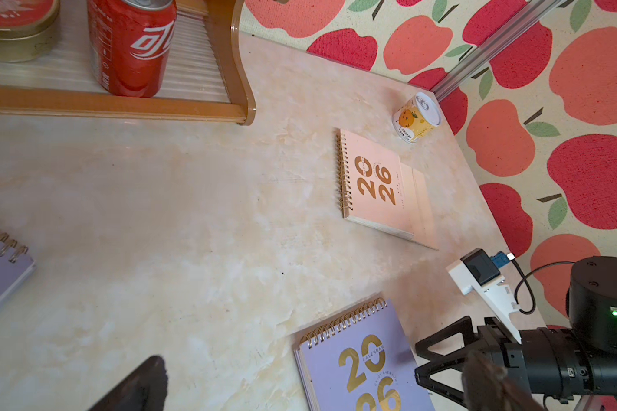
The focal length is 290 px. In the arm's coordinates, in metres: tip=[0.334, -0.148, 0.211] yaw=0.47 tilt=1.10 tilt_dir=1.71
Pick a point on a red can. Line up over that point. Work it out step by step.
Red can: pixel (131, 9)
Going straight down, the gripper lands at: (183, 379)
Gap right in the image: about -0.108 m
Gap up in the image: about 0.227 m
Image right, in the arm's axes = (cos(yaw), sin(yaw)) = (cos(0.47), sin(0.47)) = (0.892, 0.453)
Image up, in the arm's axes = (-sin(yaw), cos(yaw)) = (-0.453, 0.892)
Move = gap right * image right + gap up * image up = -0.108 * (0.892, 0.453) + 0.227 * (-0.453, 0.892) = (-0.199, 0.154) m
Goal = tip + move = (0.334, -0.148) + (-0.199, 0.154) = (0.135, 0.006) m
Length of the move = sqrt((-0.199)^2 + 0.154^2) = 0.252 m
Already lined up (within 0.02 m)? 0.252 >= 0.02, so no
